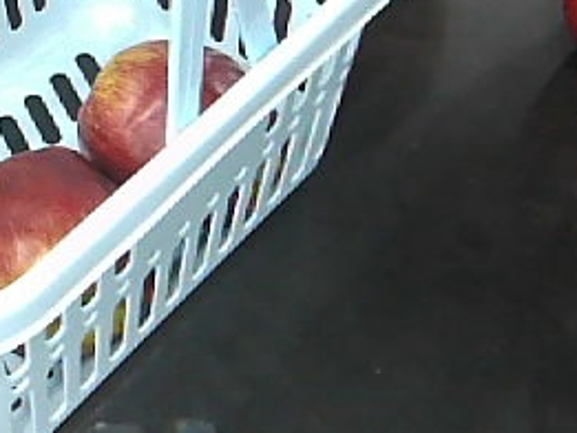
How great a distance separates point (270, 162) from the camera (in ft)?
1.301

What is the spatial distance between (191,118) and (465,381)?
0.186m

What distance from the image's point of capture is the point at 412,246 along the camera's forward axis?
47.2 centimetres

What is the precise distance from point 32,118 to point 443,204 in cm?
18.6

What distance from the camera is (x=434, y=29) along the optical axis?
551mm

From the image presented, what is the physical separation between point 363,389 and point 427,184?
0.103 meters

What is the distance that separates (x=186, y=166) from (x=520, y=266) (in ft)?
0.698

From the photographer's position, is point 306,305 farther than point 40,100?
No

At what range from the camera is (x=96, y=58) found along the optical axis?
0.520 metres

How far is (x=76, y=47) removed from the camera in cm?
52.1

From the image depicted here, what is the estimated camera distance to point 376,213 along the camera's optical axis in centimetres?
47.6

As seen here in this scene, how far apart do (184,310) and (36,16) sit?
0.548ft

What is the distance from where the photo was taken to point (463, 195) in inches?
19.33

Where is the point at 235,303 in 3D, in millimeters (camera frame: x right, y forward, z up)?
(-21, 439, -35)

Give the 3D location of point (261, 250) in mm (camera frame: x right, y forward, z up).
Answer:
(-11, 454, -14)

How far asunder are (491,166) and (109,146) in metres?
0.176

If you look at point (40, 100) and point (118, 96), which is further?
point (40, 100)

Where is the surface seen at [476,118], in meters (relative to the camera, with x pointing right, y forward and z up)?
(0.084, 0.519, 0.044)

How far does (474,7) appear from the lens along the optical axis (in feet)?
1.849

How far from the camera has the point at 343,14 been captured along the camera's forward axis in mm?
343
